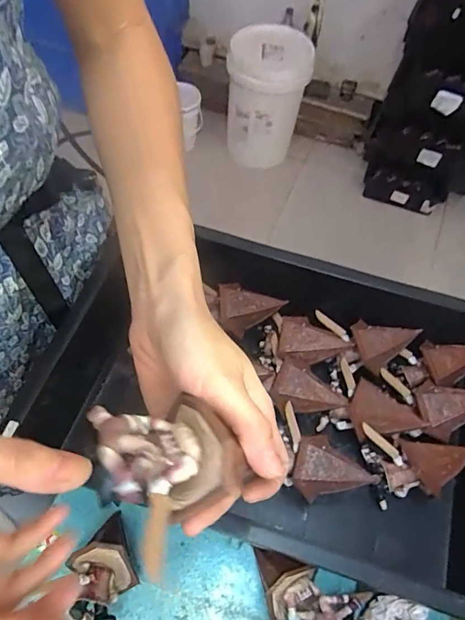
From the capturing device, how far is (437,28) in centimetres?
141.5

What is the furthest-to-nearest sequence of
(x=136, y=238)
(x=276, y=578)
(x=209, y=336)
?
(x=276, y=578), (x=136, y=238), (x=209, y=336)

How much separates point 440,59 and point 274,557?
1498 millimetres

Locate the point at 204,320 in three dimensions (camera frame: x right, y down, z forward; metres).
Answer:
(-0.016, 0.009, 0.242)

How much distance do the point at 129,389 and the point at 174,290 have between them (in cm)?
28.0

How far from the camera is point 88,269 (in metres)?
0.512

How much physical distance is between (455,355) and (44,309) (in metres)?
0.440

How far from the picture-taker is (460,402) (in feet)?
1.460

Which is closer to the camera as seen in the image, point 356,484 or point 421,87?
point 356,484

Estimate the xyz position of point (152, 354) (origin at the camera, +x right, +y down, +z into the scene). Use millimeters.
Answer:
(-47, 29, 249)

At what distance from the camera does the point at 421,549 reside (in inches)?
15.30

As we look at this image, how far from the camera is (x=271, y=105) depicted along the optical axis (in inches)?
65.52

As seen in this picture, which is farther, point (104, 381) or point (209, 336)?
point (104, 381)

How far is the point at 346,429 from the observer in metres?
0.458

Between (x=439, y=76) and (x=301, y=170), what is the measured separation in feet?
1.820

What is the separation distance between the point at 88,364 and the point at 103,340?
3.3 cm

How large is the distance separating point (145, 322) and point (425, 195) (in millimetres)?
1671

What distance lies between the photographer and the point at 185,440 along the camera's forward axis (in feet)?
0.676

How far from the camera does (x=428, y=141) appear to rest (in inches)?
65.53

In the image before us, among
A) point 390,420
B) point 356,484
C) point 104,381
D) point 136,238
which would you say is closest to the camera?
point 136,238

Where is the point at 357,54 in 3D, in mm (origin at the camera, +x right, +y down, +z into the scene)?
(428, -844, 1790)

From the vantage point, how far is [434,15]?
4.628 ft

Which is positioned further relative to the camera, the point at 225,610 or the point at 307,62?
the point at 307,62
